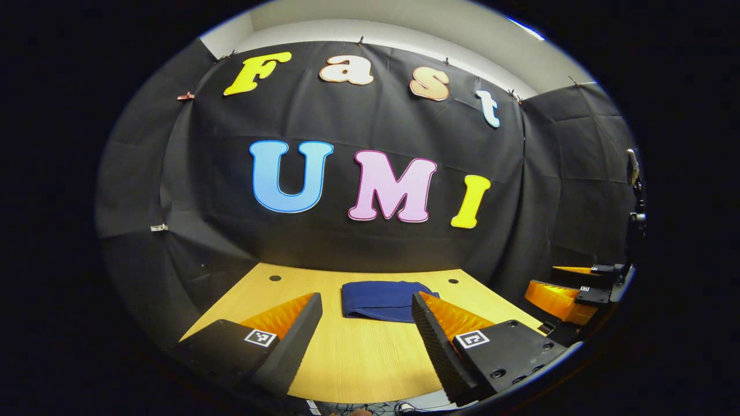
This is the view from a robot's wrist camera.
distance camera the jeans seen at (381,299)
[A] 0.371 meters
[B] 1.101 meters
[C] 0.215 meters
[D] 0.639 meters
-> [D]
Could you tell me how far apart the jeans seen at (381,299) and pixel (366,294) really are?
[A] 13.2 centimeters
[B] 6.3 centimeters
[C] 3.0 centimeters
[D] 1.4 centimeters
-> [B]
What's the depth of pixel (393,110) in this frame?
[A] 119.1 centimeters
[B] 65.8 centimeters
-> [B]
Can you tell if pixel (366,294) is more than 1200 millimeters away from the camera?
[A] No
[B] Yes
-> [A]
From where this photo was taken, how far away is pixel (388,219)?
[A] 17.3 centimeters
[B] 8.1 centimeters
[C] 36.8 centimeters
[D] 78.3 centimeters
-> [D]
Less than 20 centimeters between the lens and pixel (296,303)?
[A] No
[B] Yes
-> [B]
